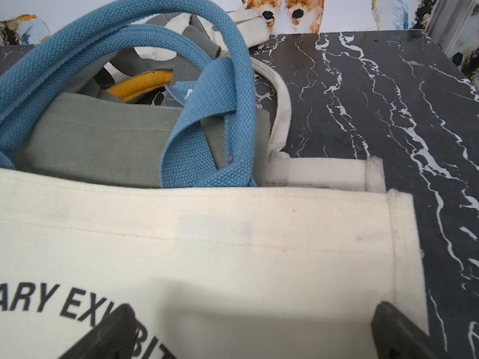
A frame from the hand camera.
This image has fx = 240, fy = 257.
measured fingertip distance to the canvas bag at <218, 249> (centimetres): 3.2
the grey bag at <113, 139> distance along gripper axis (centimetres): 8.3
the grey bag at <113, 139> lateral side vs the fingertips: left
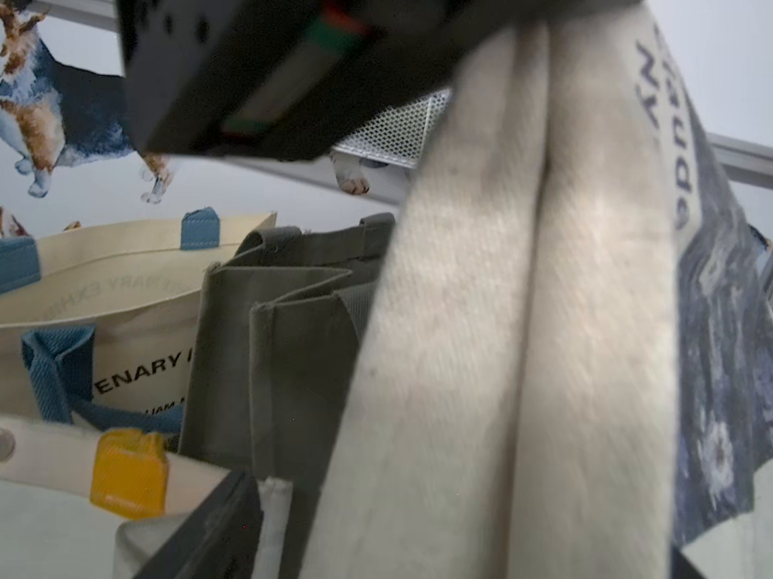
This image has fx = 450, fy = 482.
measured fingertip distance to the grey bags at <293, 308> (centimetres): 19.6
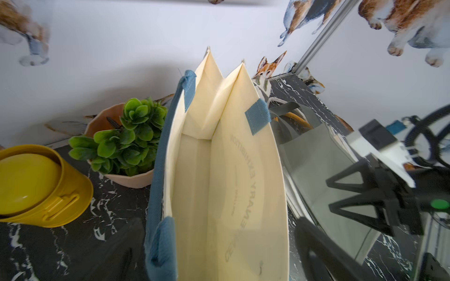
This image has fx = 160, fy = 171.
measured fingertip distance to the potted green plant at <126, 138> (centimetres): 18.0
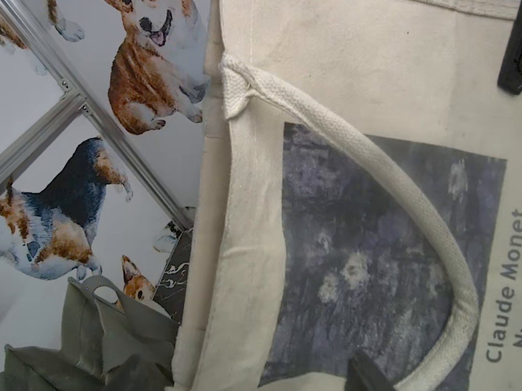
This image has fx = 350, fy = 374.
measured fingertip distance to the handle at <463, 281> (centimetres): 20.5
